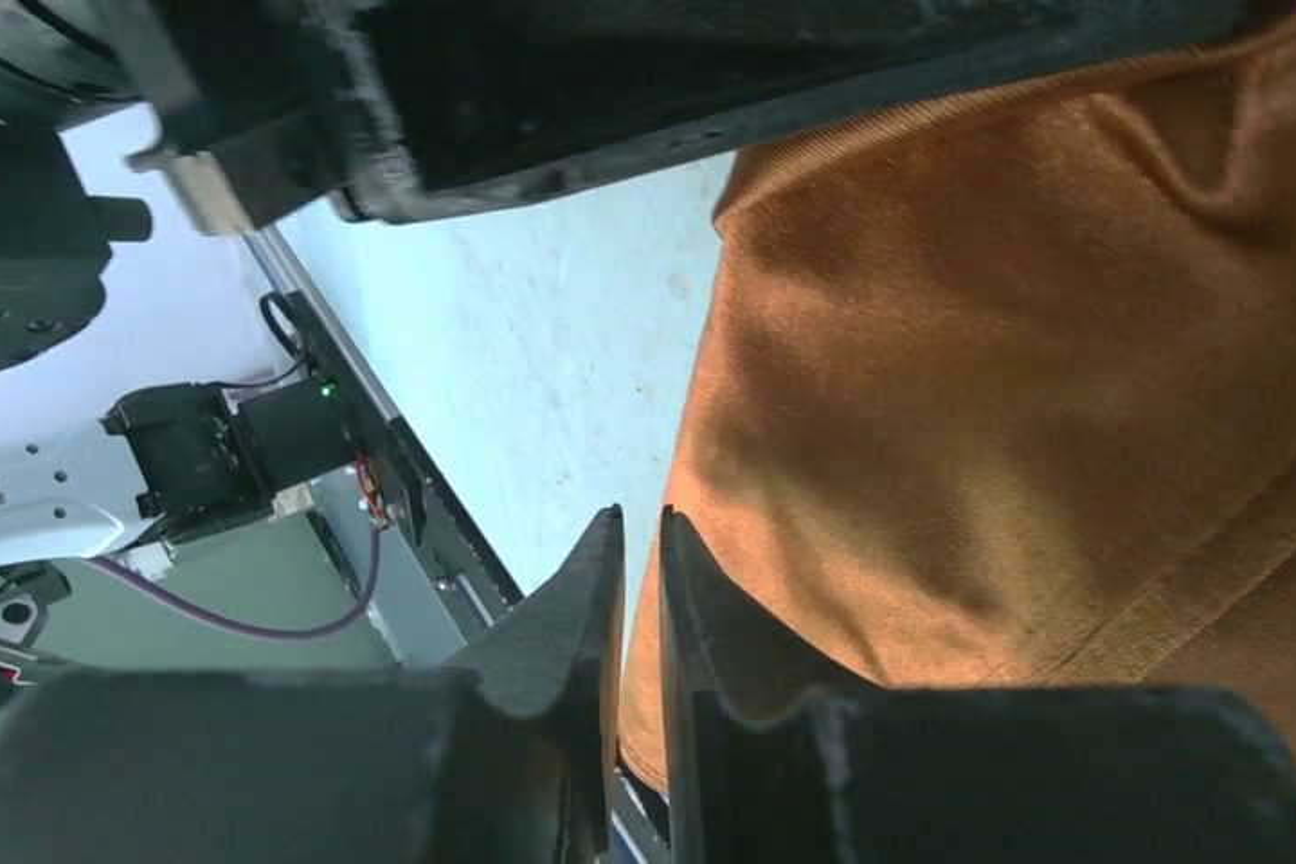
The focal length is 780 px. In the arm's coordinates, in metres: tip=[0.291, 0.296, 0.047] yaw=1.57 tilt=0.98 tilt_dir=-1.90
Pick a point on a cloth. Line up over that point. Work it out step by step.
Cloth: pixel (1043, 431)
Going straight down, the gripper lands at: (710, 486)
Offset right in the image ≈ 0.054 m
Offset up in the image ≈ 0.041 m
Image right, in the arm's axes = (cos(yaw), sin(yaw)) = (cos(1.57), sin(1.57)) = (0.001, 1.000)
Image up, in the arm's axes = (-sin(yaw), cos(yaw)) = (-1.000, 0.001)
Move = offset right · image right + offset up · image up = 0.054 · (0.001, 1.000) + 0.041 · (-1.000, 0.001) = (-0.041, 0.054) m
Goal = tip + move = (0.291, 0.296) + (-0.041, 0.054) = (0.250, 0.350) m
Distance to move = √((-0.041)² + 0.054²) = 0.068 m
Lined up already (within 0.02 m)? 0.068 ≥ 0.02, so no
